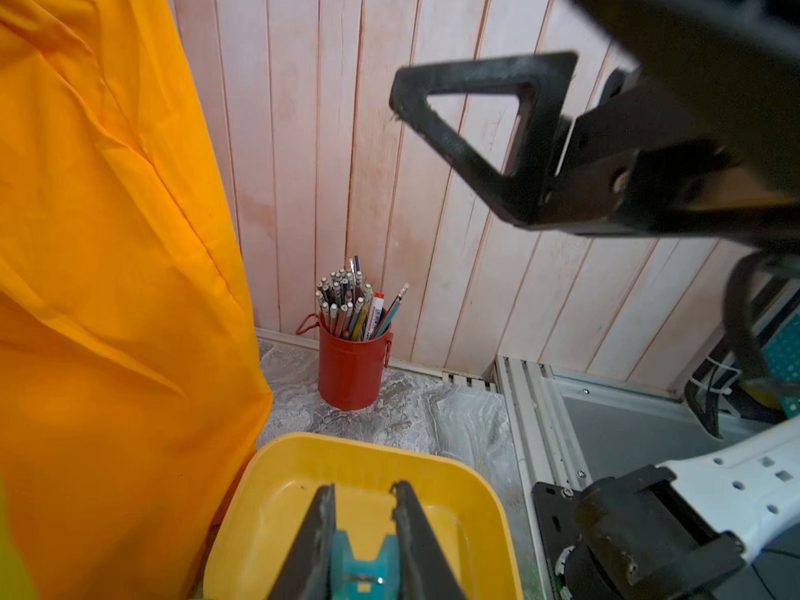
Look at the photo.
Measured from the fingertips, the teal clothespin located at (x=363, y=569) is 22 mm away.
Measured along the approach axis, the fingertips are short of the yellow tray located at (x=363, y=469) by 189 mm.
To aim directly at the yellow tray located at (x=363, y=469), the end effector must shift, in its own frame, down.
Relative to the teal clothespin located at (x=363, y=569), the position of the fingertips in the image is higher.
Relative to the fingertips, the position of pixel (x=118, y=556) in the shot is lower.
